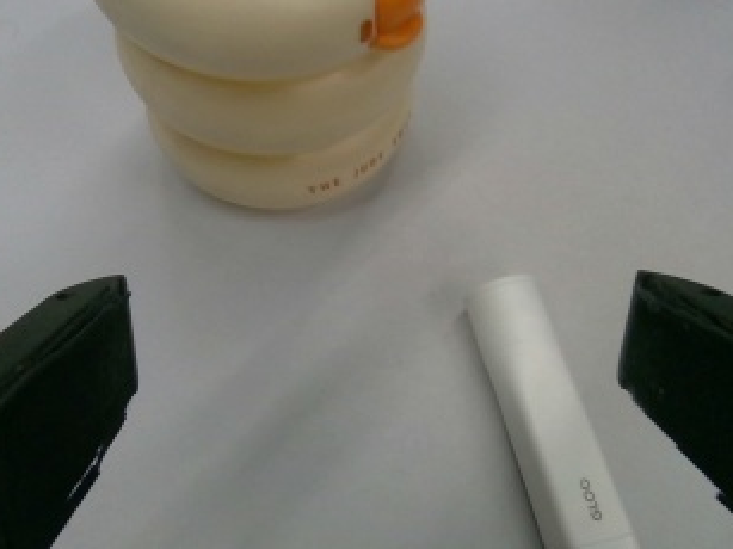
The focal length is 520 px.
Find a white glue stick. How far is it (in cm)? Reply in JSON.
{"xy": [581, 516], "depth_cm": 13.8}
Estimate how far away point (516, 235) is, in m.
0.198
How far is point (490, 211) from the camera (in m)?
0.203
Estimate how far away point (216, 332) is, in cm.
18.1
